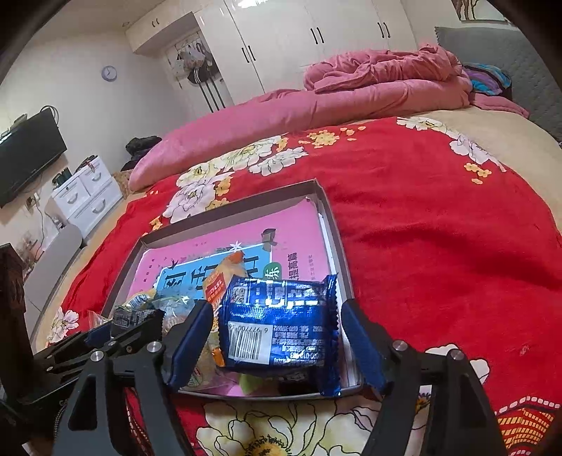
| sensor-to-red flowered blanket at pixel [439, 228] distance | 15.4 centimetres |
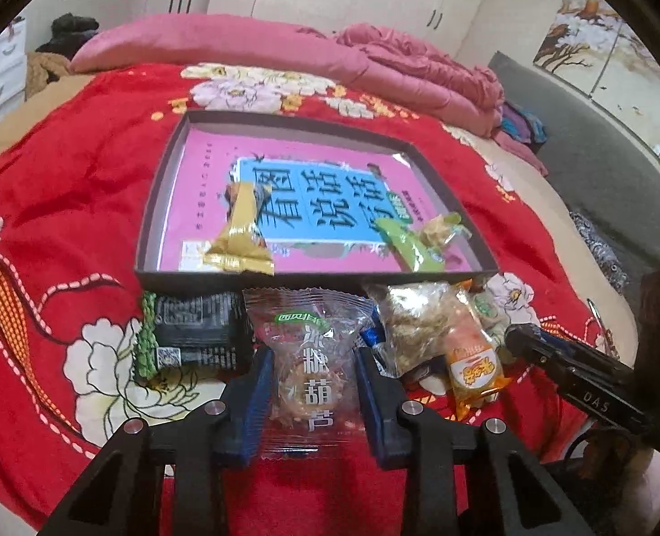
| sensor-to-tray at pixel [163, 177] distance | 18.9 centimetres |
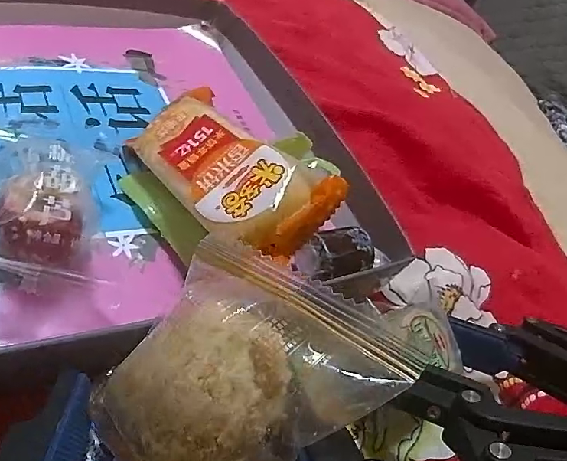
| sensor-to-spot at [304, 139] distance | 21.9 centimetres |
